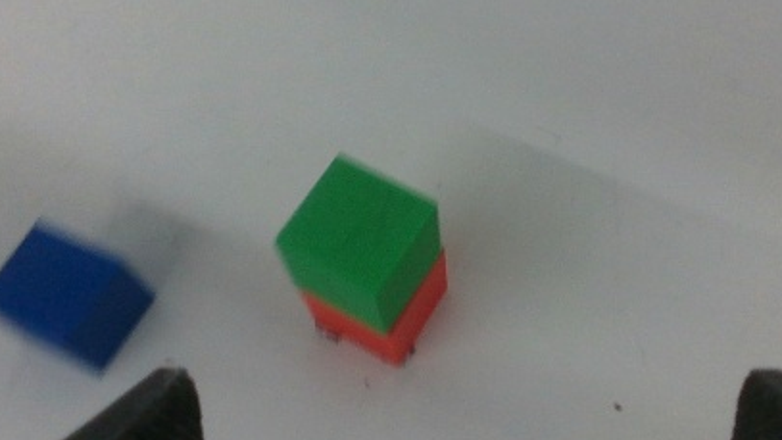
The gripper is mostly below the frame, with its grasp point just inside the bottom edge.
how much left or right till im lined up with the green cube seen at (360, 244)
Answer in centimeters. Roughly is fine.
left by 3
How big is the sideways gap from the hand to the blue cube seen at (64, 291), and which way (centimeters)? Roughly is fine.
left by 17
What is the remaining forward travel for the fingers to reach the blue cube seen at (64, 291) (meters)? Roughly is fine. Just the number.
0.27
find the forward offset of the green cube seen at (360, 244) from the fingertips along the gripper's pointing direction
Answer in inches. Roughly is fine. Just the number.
9
